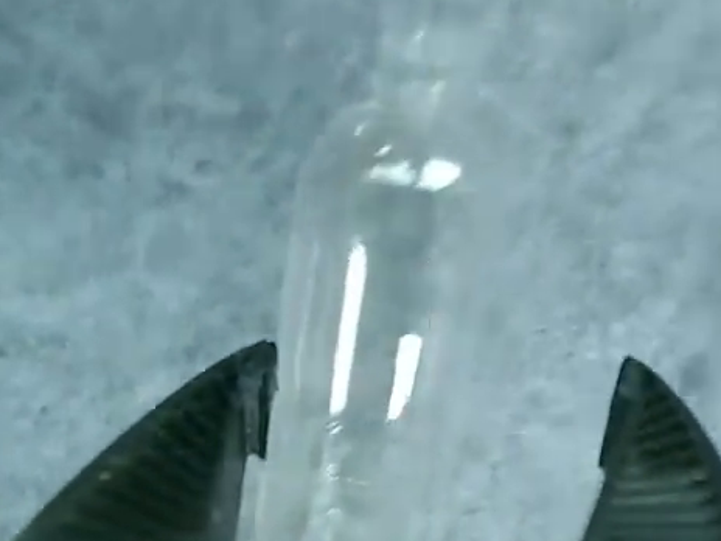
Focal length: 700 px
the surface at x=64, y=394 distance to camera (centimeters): 16
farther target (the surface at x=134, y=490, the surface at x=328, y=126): surface at x=328, y=126
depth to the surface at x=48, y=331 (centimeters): 16
